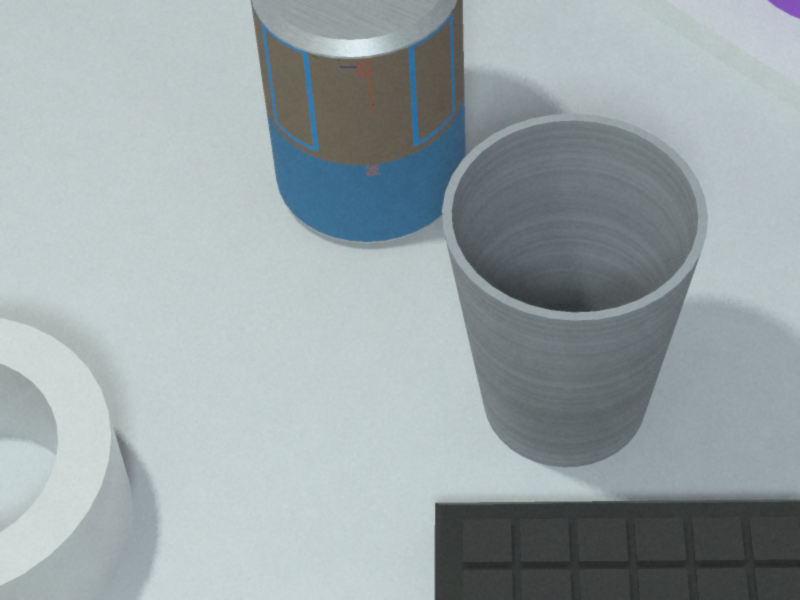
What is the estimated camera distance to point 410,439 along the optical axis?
2.240ft

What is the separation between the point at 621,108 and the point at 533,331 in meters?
0.20

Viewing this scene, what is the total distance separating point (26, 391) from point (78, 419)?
31mm

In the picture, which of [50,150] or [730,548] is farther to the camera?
[50,150]

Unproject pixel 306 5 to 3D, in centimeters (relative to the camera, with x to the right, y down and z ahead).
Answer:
(-3.2, -10.0, 65.8)

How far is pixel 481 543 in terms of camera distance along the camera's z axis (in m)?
0.64

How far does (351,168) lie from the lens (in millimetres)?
696

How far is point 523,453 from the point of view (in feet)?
2.21

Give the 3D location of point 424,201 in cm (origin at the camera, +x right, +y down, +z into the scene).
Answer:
(0.9, -3.7, 72.1)

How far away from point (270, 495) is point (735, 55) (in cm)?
26.6

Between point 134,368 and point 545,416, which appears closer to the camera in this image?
point 545,416

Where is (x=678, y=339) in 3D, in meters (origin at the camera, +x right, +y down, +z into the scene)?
(0.102, 0.014, 0.704)

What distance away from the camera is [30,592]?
0.61 m

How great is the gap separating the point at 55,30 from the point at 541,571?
0.33 meters

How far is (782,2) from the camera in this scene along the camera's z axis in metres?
0.78

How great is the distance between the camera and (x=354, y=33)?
649 millimetres

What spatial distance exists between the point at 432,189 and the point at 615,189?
0.10m

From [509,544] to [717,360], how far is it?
0.12 meters

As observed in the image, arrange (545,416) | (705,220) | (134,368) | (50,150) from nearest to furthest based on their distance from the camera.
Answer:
(705,220), (545,416), (134,368), (50,150)

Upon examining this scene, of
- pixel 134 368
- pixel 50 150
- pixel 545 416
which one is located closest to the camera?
pixel 545 416

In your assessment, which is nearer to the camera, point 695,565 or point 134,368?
point 695,565

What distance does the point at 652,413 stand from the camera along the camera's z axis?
0.69m

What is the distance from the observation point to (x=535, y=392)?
0.63 meters
